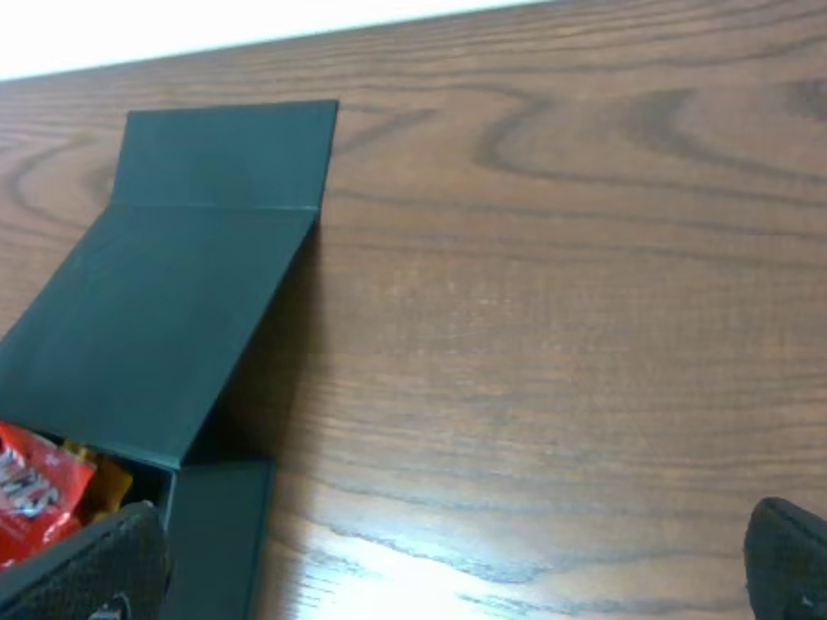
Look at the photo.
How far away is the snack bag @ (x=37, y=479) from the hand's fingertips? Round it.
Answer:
The snack bag @ (x=37, y=479) is 37 cm away.
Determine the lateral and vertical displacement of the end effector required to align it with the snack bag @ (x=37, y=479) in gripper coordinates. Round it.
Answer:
It's 25 cm left and 17 cm down.
